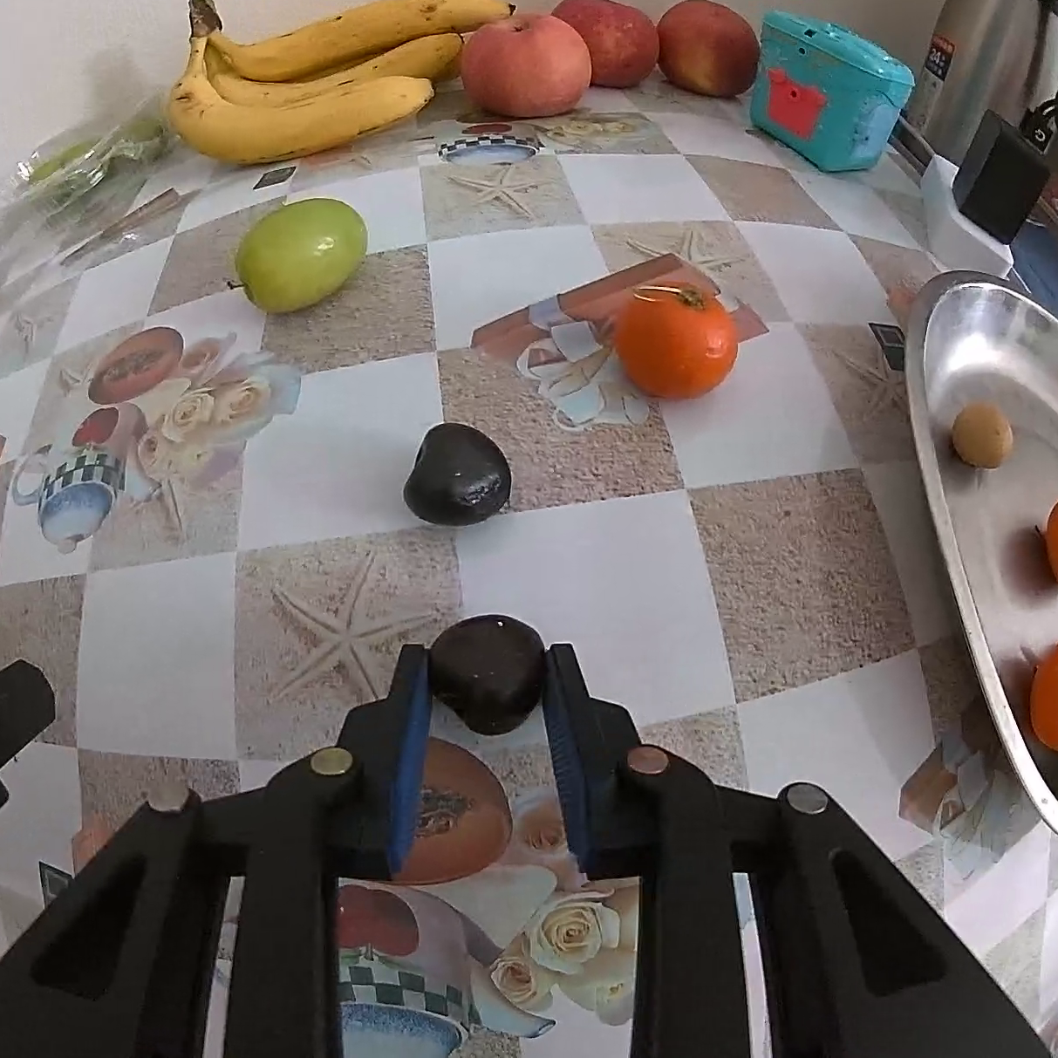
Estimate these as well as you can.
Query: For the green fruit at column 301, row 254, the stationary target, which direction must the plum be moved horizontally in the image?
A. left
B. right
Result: A
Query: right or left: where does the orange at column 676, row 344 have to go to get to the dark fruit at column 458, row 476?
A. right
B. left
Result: B
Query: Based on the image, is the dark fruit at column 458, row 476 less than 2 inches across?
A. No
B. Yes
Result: B
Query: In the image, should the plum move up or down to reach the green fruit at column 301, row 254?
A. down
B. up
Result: B
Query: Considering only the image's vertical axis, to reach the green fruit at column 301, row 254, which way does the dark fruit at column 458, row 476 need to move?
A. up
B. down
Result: A
